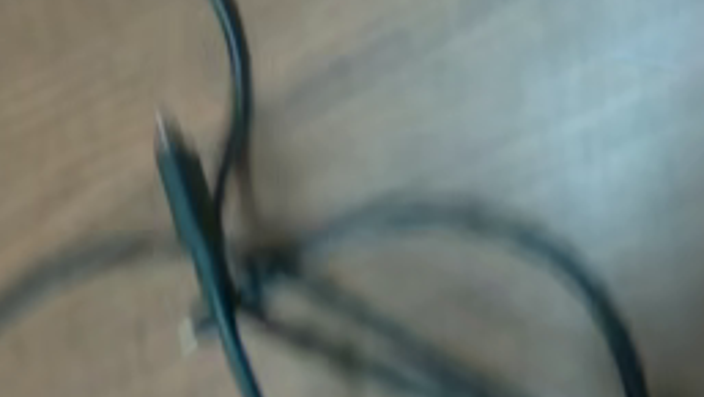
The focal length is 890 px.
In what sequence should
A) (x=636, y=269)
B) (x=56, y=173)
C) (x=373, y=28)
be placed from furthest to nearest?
1. (x=56, y=173)
2. (x=373, y=28)
3. (x=636, y=269)

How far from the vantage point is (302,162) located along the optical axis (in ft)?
0.755

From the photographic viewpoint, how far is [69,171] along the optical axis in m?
0.256

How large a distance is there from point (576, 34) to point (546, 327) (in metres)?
0.068

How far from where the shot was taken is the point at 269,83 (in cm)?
23.3

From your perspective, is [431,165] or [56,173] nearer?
[431,165]

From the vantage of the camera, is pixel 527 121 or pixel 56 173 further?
pixel 56 173

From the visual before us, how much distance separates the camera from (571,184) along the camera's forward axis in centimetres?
20.7

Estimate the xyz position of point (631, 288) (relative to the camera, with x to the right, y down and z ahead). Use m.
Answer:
(0.063, 0.020, 0.202)

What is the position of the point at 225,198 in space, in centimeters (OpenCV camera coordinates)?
(-3.4, 0.0, 23.8)

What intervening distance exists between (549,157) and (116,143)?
120 mm

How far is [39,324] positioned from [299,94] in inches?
4.21

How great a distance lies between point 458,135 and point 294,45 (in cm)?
5.0

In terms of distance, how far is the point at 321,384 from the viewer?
23.0 cm

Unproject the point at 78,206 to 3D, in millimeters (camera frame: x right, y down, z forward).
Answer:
(-80, 2, 256)

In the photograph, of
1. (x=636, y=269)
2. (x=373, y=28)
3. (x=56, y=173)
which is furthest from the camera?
(x=56, y=173)

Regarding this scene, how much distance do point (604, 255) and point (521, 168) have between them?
0.090 ft

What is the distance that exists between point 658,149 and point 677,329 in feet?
0.132

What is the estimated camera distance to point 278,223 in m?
0.233

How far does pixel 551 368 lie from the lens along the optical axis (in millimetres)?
209

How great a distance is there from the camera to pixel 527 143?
210 mm

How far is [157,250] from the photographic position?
246 millimetres
